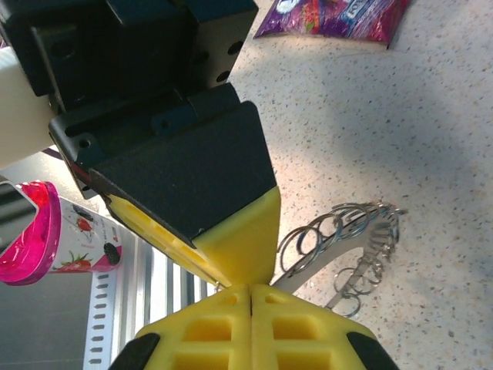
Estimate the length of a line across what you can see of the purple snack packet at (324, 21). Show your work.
Actual size ≈ 15.4 cm
Endpoints: (263, 21), (399, 21)
Size in pixels = 399 − 263 = 136 px
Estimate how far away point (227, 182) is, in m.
0.10
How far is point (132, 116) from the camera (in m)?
0.10
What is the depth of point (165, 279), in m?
0.32
